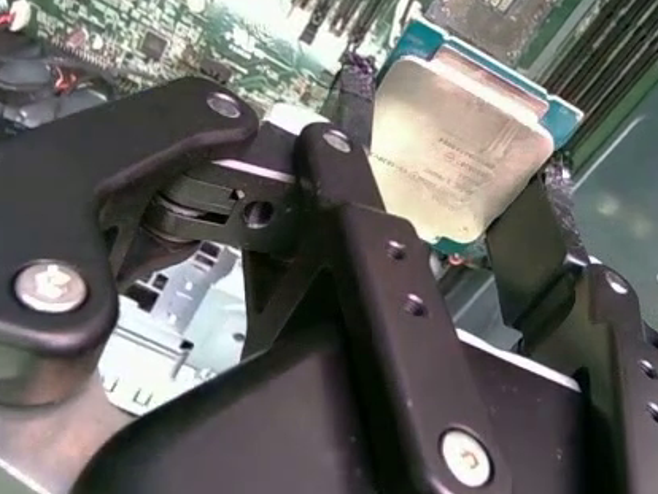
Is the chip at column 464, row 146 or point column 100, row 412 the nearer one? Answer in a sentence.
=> Weighing the chip at column 464, row 146 against point column 100, row 412 for camera distance, the nearer is point column 100, row 412.
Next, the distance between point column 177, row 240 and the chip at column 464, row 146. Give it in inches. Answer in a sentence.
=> From point column 177, row 240 to the chip at column 464, row 146 it is 2.7 in.
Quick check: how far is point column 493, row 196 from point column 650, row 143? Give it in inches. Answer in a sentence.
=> Point column 650, row 143 lies at a distance from point column 493, row 196 of about 6.9 in.
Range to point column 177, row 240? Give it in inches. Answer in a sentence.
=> From where the picture was taken, point column 177, row 240 is about 4.1 in away.
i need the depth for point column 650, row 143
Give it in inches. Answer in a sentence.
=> By my estimate, point column 650, row 143 is 11.0 in from the camera.
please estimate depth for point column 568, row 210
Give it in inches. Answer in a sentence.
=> By my estimate, point column 568, row 210 is 5.4 in from the camera.
